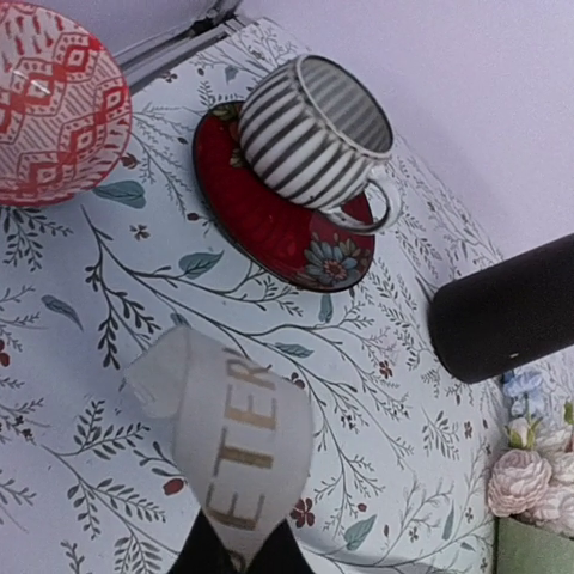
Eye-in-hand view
> With the striped grey cup fixed, is moving the gripper to the right what it would take to align them? Answer yes or no.
yes
> if the gripper stays where it is, does the red saucer at [322, 257] have to go left to line up with it? Answer yes or no.
yes
> Which vertical direction in the image takes the gripper away from the striped grey cup, down or up?
down
> Up or down: where is the red saucer at [322, 257] in the image relative to the striped grey cup?
down
